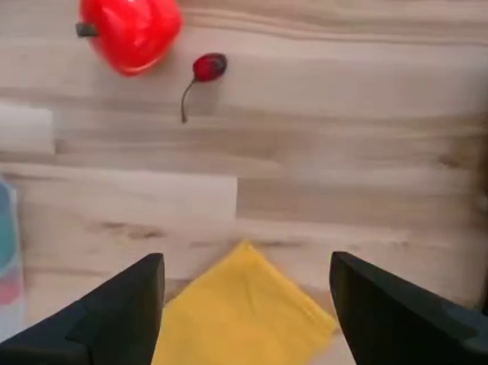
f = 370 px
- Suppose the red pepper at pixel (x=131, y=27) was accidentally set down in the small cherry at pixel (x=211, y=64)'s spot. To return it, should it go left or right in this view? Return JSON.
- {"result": "left"}
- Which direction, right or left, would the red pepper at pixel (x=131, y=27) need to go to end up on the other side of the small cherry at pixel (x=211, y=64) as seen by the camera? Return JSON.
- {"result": "right"}
